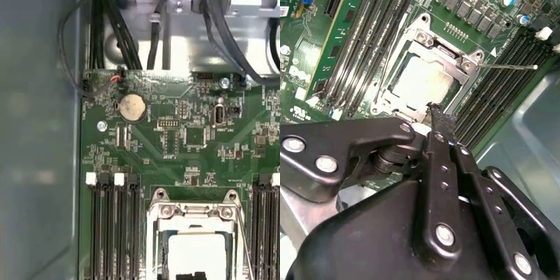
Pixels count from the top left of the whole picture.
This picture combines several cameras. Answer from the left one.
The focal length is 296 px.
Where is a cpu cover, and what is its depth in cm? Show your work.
Location: (195, 208)
Edge pixels: (146, 252), (249, 252)
Size in the image = 249 − 146 = 103 px
Actual size ≈ 8.0 cm
Depth = focal length × actual size / size in the image = 296 × 8.0 / 103 = 23.0 cm
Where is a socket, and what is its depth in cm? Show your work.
Location: (243, 258)
Edge pixels: (146, 252), (249, 252)
Size in the image = 249 − 146 = 103 px
Actual size ≈ 7.9 cm
Depth = focal length × actual size / size in the image = 296 × 7.9 / 103 = 22.7 cm
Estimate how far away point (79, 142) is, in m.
0.231
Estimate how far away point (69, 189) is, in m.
0.214
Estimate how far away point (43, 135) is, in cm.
17.0
